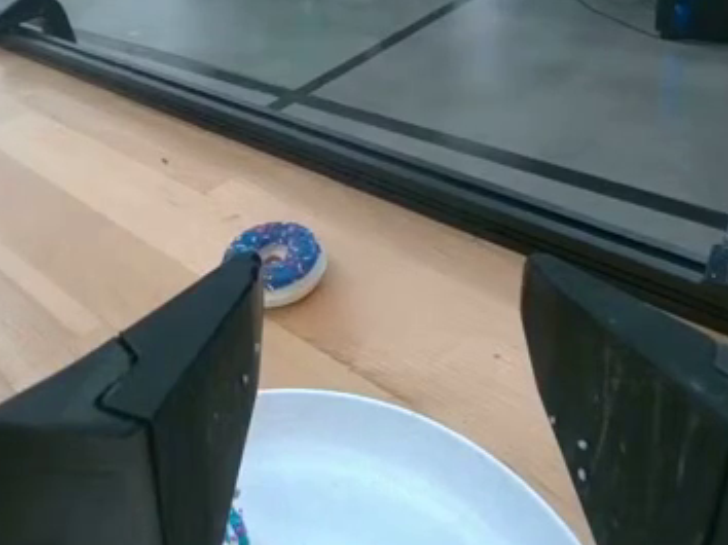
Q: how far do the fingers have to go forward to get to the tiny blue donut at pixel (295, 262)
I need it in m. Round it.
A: 0.18 metres
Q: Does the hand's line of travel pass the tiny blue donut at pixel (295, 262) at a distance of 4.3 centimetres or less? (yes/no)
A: no
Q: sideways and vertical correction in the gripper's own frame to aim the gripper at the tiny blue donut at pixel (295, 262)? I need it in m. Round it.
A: 0.03 metres to the left, 0.08 metres down
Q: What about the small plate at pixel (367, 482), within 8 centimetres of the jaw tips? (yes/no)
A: no
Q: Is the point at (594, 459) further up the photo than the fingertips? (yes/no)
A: no
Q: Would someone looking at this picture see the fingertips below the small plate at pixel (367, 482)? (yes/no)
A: no
